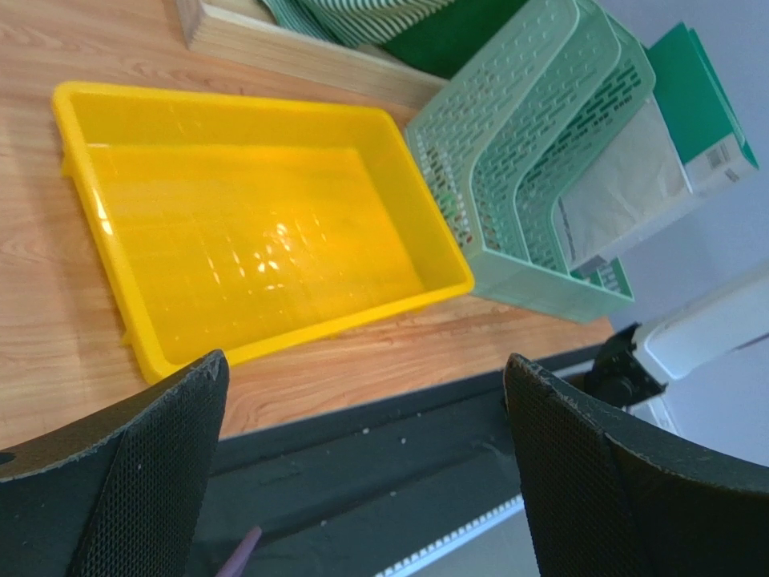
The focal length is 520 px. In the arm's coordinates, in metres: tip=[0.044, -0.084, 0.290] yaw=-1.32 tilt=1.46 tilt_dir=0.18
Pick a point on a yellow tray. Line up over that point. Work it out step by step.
Yellow tray: at (209, 100)
Where the gripper would land: (126, 504)
Offset right in the picture ≈ -0.026 m (measured parallel to the ground, though from here the point appears right of the landing spot)
Offset up in the picture ≈ 0.334 m
Picture right, in the arm's axes = (cos(yaw), sin(yaw)) = (cos(-1.32), sin(-1.32)) = (0.248, -0.969)
Picture up, in the arm's axes = (-sin(yaw), cos(yaw)) = (0.969, 0.248)
Move = offset right × picture right + offset up × picture up = -0.026 × (0.248, -0.969) + 0.334 × (0.969, 0.248) = (0.317, 0.108) m
New position = tip + move = (0.044, -0.084) + (0.317, 0.108) = (0.361, 0.024) m
Distance to move = √(0.317² + 0.108²) = 0.335 m
Lined up before the move (within 0.02 m)? 0.335 ≥ 0.02, so no
